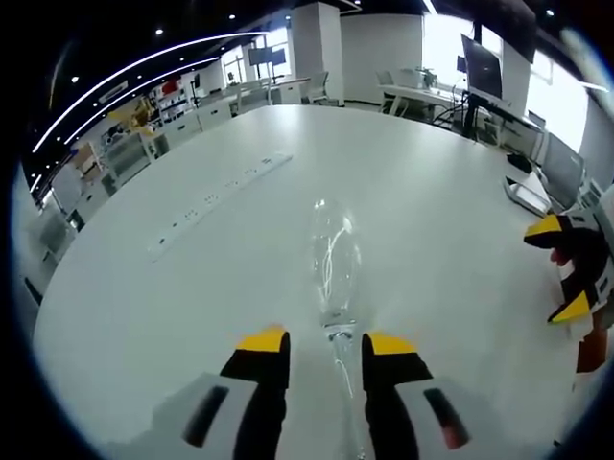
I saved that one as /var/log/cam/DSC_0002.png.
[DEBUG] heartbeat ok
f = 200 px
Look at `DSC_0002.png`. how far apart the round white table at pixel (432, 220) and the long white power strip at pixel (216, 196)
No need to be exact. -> approx 317 mm
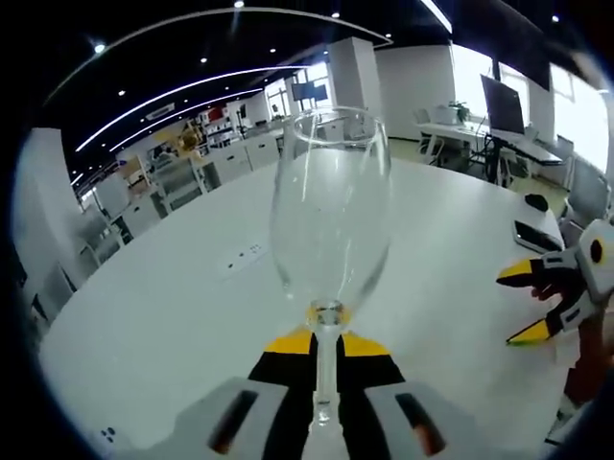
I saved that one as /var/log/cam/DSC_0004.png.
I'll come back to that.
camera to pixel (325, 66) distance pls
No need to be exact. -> Roughly 3751 mm from the viewpoint.
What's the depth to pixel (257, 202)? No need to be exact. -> Maybe 586 mm.
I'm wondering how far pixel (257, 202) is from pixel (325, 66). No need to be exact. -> Roughly 5247 mm in a straight line.
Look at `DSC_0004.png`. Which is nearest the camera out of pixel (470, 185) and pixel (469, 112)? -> Pixel (470, 185) is closest.
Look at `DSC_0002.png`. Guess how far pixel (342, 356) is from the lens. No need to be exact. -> Approximately 133 mm.
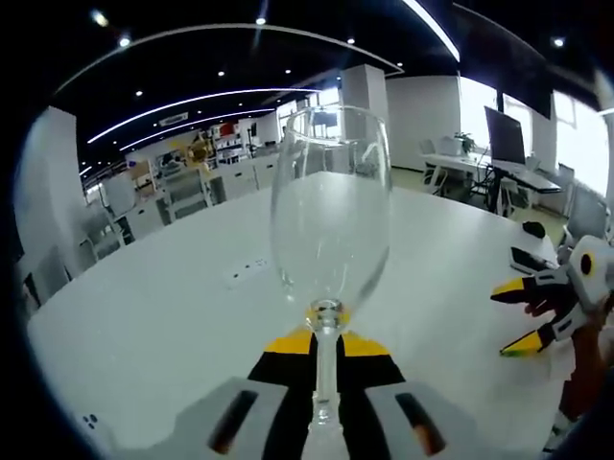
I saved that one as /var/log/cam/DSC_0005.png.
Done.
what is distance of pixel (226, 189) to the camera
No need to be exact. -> It's roughly 1996 mm from the lens.
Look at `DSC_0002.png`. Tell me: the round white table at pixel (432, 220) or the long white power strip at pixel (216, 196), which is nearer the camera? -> Going with the round white table.
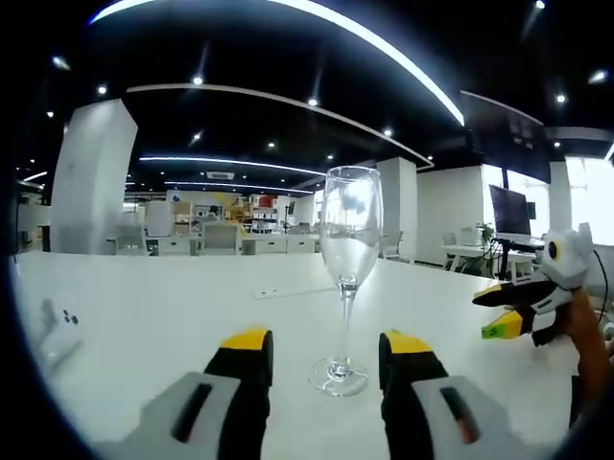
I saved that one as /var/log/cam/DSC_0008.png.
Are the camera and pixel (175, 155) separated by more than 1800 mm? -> Yes
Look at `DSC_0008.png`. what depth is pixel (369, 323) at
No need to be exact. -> I'd say 329 mm.
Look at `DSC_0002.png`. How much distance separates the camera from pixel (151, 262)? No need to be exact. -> Maybe 208 mm.
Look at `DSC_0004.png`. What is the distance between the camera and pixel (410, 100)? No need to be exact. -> 3634 mm from the camera.
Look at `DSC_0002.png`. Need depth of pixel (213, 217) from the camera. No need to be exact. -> About 256 mm.
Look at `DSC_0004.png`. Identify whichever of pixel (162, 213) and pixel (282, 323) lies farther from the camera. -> Pixel (162, 213) sits farther back.
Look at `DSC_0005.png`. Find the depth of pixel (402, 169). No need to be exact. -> Maybe 4761 mm.
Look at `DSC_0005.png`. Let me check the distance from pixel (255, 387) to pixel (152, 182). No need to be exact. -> That's roughly 3008 mm.
